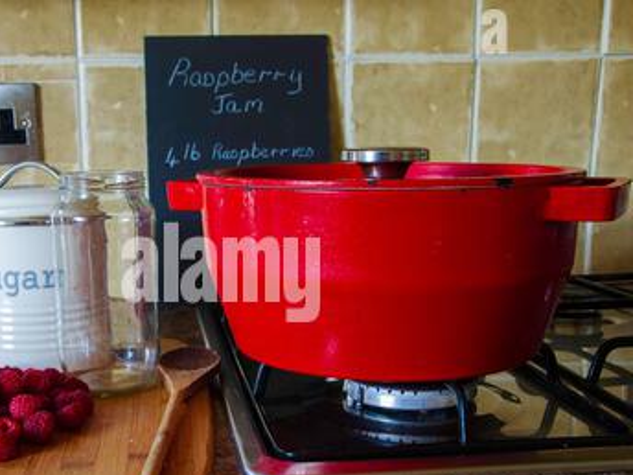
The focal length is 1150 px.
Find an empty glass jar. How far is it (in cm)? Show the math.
Position in the image: (107, 280)
Edge pixels: (100, 172), (113, 393)
Size in pixels = sqrt((113 - 100)**2 + (393 - 172)**2) = 221 px
Physical size ~ 17.6 cm
Depth = focal length * physical size / size in pixels = 1150 * 17.6 / 221 = 91.6 cm
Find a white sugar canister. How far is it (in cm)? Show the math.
Position in the image: (32, 277)
Edge pixels: (0, 177), (61, 367)
Size in pixels = sqrt((61 - 0)**2 + (367 - 177)**2) = 200 px
Physical size ~ 15.2 cm
Depth = focal length * physical size / size in pixels = 1150 * 15.2 / 200 = 87.4 cm
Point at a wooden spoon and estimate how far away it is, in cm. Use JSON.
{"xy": [179, 389], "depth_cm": 84.3}
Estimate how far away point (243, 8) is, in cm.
113.7
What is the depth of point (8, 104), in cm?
113.7
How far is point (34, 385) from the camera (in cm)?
81.1
